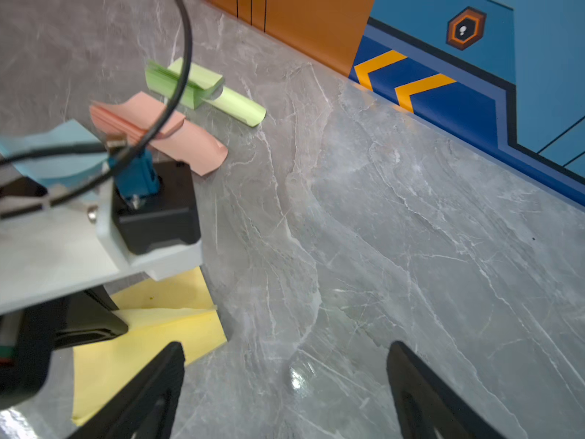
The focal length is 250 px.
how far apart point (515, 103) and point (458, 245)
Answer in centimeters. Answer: About 23.3 centimeters apart.
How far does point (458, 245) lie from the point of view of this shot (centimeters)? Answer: 29.9 centimeters, roughly.
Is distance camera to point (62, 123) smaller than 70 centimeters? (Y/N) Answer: Y
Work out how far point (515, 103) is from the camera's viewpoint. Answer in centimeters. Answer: Around 36.2 centimeters.
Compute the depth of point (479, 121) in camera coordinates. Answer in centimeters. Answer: Depth: 40.0 centimeters.
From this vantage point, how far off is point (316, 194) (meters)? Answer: 0.300 meters from the camera.
